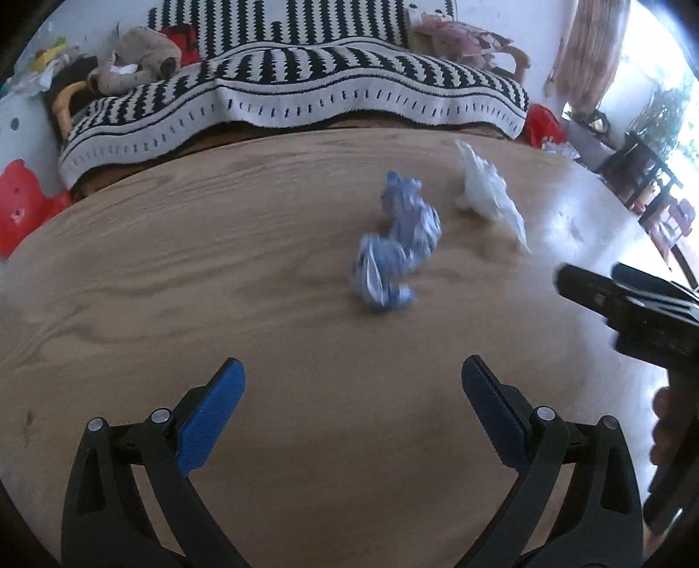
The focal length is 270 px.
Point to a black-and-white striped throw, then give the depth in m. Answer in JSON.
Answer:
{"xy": [306, 83], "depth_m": 0.546}

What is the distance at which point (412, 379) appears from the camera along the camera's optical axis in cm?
12.9

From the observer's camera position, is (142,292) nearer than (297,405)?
No

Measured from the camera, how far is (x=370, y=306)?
6.03 inches

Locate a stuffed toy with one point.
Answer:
[140,56]

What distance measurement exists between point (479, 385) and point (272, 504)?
0.106m

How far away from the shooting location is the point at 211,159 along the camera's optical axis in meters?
0.241

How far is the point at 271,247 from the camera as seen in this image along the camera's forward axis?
174 millimetres

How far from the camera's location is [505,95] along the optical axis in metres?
0.661

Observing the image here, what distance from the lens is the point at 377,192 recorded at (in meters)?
0.215

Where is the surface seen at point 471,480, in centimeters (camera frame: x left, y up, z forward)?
(-6.0, -9.9, 9.8)

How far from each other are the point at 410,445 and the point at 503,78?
116.6 centimetres

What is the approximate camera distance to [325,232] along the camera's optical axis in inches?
7.27

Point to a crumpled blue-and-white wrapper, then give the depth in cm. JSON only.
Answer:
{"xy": [396, 244], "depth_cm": 14.8}

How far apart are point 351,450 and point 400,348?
6.0 cm

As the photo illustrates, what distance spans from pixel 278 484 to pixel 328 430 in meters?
0.037

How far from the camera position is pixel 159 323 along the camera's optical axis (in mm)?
135

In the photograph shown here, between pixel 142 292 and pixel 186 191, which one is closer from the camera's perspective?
pixel 142 292

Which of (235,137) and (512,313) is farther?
(235,137)

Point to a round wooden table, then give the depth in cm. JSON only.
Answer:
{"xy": [182, 280], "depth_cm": 15.4}

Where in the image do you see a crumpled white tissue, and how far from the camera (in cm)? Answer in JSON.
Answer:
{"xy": [489, 197], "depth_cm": 17.9}

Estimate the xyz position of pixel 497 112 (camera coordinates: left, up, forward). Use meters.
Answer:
(-0.518, 0.604, 0.704)
